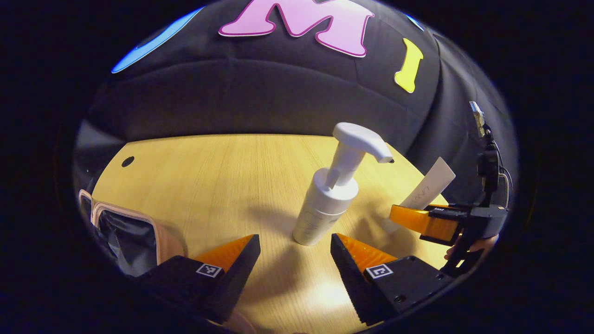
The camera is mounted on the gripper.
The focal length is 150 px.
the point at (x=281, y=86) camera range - 31.0 cm
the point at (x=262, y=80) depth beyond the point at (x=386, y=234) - 5.3 cm
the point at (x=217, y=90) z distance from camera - 26.7 cm
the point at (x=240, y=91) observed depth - 29.0 cm
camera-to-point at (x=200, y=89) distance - 24.6 cm
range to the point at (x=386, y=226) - 23.9 cm
